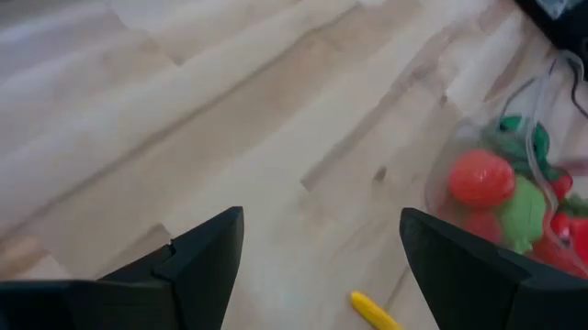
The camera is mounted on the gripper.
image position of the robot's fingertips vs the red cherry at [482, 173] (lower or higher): Lower.
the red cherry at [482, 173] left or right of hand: Right.
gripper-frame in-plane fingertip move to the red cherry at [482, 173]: 15.4 centimetres right; 3.8 centimetres down.
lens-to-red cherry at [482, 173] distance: 26.1 centimetres.
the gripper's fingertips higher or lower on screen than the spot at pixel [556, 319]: Higher.
